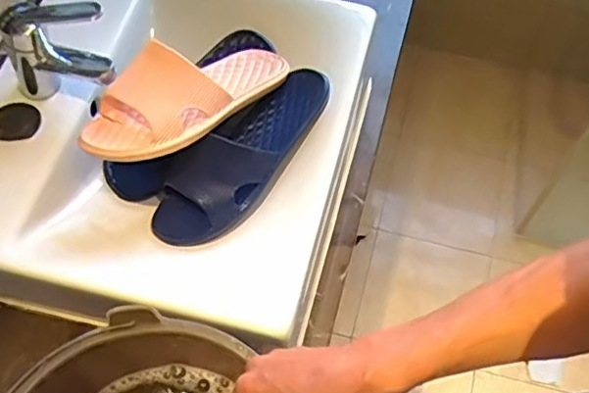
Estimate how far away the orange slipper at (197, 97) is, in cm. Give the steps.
Opposite edges: (100, 159), (264, 49)
Physical size across the view ≈ 21.4 cm
Size in the image = √((264 - 100)² + (159 - 49)²) = 197 px
Focal length ≈ 600 px
Depth = focal length × physical size / size in the image = 600 × 21.4 / 197 = 65.2 cm
